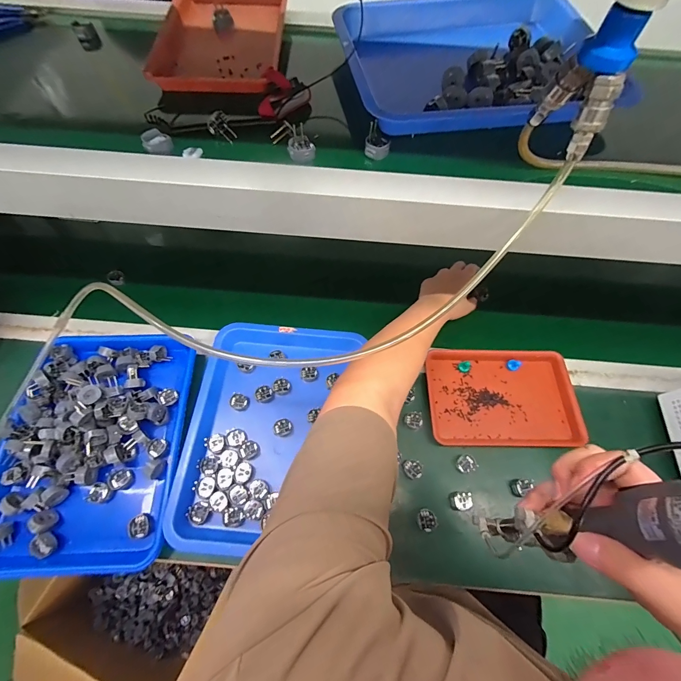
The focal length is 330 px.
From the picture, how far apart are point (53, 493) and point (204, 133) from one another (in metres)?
0.511

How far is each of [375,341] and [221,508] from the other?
12.40 inches

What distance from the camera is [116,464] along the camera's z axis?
46.4cm

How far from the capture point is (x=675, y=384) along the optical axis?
21.96 inches

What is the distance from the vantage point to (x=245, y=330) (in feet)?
1.787

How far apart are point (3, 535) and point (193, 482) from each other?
242mm

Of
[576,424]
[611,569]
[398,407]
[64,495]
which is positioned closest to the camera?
[611,569]

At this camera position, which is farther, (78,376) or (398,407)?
(78,376)

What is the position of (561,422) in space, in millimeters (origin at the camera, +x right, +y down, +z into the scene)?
(358, 133, 532)

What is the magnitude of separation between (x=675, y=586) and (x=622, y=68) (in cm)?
33.8

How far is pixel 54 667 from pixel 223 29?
1.388 meters

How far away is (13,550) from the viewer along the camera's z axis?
425 mm

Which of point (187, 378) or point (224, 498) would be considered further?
point (187, 378)

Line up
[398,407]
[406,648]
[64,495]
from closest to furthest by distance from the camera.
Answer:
[406,648] → [398,407] → [64,495]

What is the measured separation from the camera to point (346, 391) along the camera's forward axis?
1.085 ft

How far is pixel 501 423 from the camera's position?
1.730 feet

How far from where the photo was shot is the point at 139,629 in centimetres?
90.4

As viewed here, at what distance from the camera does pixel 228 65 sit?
0.428 meters

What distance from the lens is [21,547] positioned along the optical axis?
428 mm

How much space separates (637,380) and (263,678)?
2.288ft

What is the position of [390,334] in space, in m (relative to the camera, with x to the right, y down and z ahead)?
(0.064, -0.008, 0.421)

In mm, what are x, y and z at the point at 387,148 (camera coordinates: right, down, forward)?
(50, -206, 353)

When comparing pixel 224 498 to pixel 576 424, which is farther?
pixel 576 424
